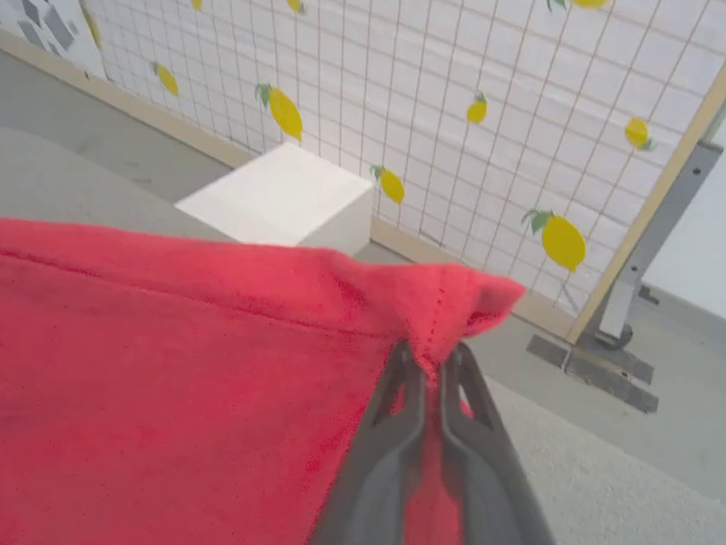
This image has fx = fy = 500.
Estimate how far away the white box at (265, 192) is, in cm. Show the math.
Real size ≈ 30.9 cm
Opposite edges: (206, 186), (372, 205)
Size in pixels = √((372 − 206)² + (205 − 186)²) = 167 px
Depth = focal length × real size ÷ size in pixels = 500 × 30.9 ÷ 167 = 92.5 cm
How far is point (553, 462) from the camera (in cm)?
38.7
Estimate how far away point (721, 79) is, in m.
0.597
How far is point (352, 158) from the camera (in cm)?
96.5
